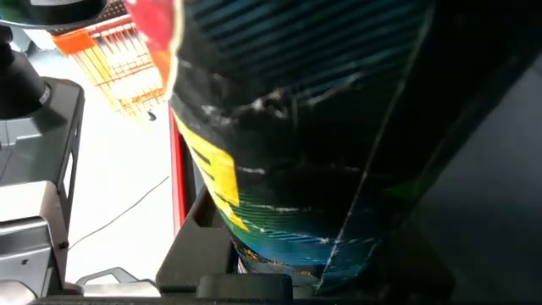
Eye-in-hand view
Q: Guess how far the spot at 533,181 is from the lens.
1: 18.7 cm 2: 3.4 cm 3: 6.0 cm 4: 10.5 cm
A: 1
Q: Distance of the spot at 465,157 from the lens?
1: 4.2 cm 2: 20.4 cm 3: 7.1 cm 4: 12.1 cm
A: 2
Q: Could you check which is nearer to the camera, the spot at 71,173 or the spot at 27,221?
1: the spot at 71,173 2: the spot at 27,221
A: 2
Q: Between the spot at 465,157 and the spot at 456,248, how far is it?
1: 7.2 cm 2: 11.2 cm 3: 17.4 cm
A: 1
